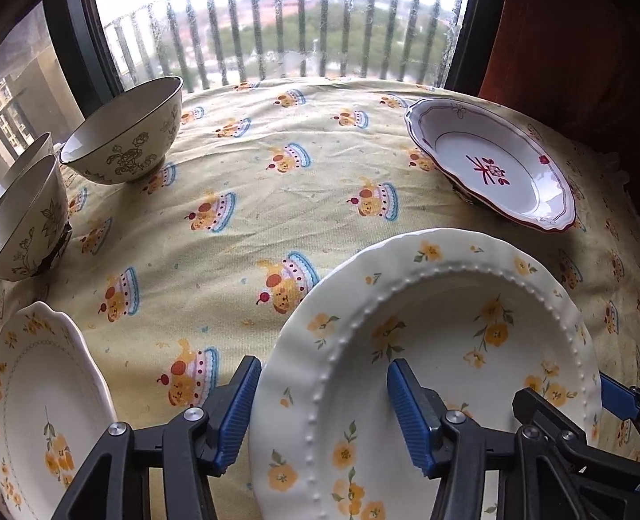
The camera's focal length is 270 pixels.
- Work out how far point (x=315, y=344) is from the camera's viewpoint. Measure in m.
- 0.105 m.
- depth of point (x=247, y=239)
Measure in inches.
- 6.8 in.
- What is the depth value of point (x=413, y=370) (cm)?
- 12.1 cm.
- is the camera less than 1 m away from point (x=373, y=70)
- No.
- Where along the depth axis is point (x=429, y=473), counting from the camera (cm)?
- 5.5 cm.
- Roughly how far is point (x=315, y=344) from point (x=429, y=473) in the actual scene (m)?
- 0.065 m.
